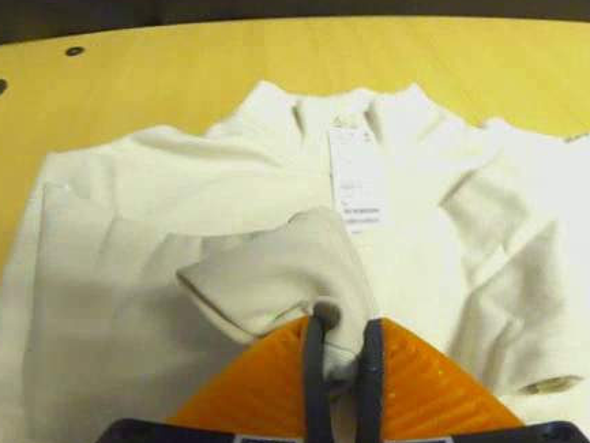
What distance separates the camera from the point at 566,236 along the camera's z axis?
239mm

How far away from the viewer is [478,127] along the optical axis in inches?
13.92

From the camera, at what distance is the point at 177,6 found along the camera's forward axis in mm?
506

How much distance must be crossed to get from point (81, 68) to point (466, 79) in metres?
0.47

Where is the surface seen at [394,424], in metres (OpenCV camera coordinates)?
(0.020, 0.053, 0.086)

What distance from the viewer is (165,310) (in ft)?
0.79

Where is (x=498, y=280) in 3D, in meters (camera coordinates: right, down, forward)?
(0.123, 0.046, 0.249)

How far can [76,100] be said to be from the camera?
43.0 cm

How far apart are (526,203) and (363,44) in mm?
341

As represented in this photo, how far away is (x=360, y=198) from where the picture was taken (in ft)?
1.06

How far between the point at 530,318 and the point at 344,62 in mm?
380

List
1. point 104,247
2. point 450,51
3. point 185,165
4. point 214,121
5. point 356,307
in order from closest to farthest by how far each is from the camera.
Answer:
1. point 356,307
2. point 104,247
3. point 185,165
4. point 214,121
5. point 450,51

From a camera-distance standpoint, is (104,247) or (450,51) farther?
(450,51)

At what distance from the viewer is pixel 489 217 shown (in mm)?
271

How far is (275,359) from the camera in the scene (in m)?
0.12

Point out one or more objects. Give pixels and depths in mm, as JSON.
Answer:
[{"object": "crumpled cream fabric garment", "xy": [119, 271], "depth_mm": 256}]

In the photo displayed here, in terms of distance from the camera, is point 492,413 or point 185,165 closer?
point 492,413

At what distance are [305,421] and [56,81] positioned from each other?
53.2cm
